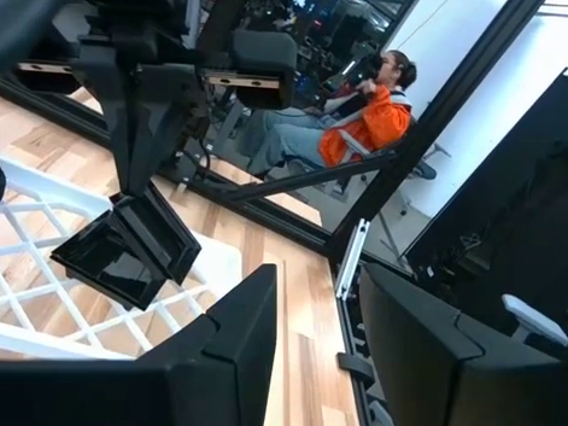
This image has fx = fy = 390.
Please determine whether the point at (x=157, y=269) is closer to the camera than the point at (x=525, y=260). Yes.
What distance is there between the point at (x=527, y=81) and the point at (x=413, y=187)? No need to be exact. Spell it out. One thousand three hundred eighty-nine millimetres.
depth of the point at (x=66, y=252)
No need to be exact. Spell it out. Two hundred thirty-six millimetres.
Pick the nearer of the point at (x=366, y=377) and the point at (x=413, y=187). The point at (x=366, y=377).
